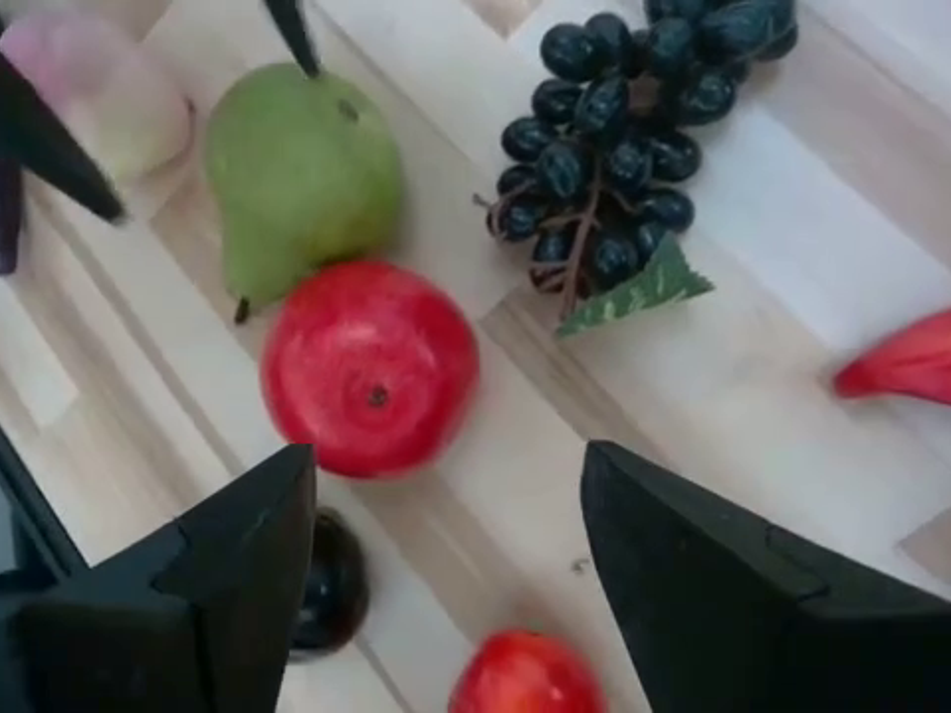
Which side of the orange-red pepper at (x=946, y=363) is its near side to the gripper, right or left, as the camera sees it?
left

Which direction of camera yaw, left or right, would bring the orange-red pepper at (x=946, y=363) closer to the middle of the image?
right

